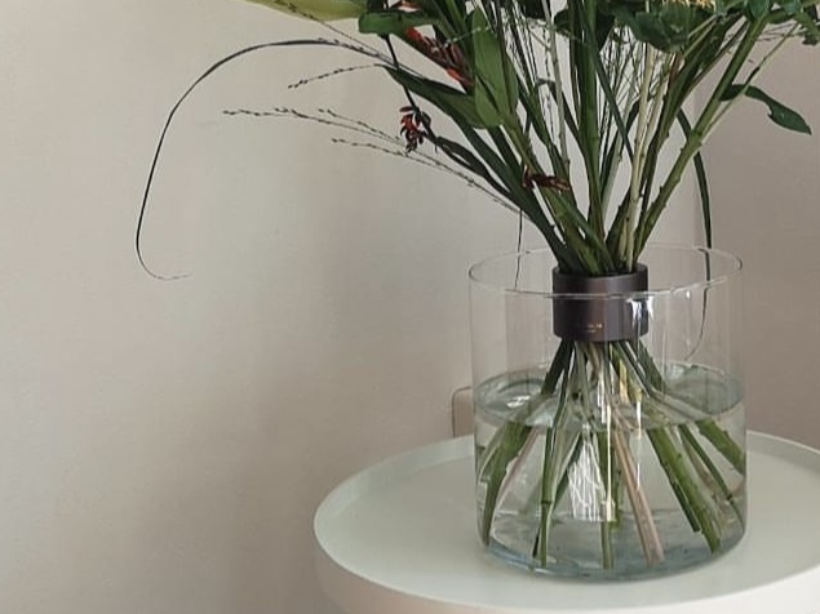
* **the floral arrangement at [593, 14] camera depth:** 69.3 in
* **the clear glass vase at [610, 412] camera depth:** 69.9 in
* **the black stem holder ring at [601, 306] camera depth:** 69.8 in
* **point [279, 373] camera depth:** 84.8 in
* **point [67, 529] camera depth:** 79.6 in
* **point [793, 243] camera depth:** 92.3 in
